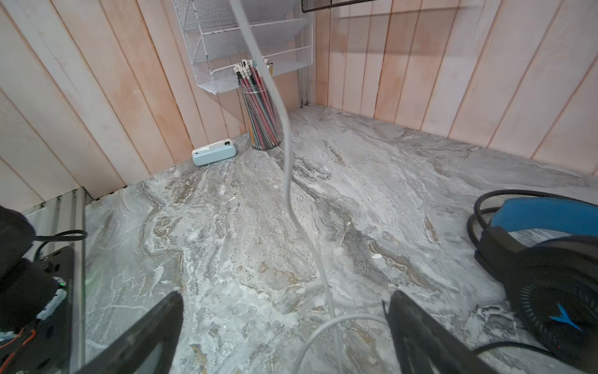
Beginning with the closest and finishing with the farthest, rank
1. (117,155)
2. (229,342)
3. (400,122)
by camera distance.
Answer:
(229,342)
(117,155)
(400,122)

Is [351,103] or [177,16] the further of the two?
[351,103]

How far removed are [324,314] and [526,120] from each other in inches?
20.63

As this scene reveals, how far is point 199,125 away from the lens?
63.4 cm

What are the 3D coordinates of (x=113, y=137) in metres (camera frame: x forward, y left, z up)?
(0.518, 0.422, 0.105)

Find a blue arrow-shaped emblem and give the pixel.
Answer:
[564, 318]

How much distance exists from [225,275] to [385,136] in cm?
46.6

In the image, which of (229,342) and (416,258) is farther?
(416,258)

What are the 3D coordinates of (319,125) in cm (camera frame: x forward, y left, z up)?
(61.7, -10.2, 16.0)

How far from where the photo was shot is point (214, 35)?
0.437 meters

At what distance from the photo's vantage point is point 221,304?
259 mm

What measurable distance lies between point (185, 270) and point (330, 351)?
0.698ft

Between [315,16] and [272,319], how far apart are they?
0.780 meters

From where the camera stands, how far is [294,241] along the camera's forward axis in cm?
31.6

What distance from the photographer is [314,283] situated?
26.5 cm

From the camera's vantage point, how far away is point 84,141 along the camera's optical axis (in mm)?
486

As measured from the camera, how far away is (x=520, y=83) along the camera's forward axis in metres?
0.394

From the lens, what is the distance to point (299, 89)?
2.599ft
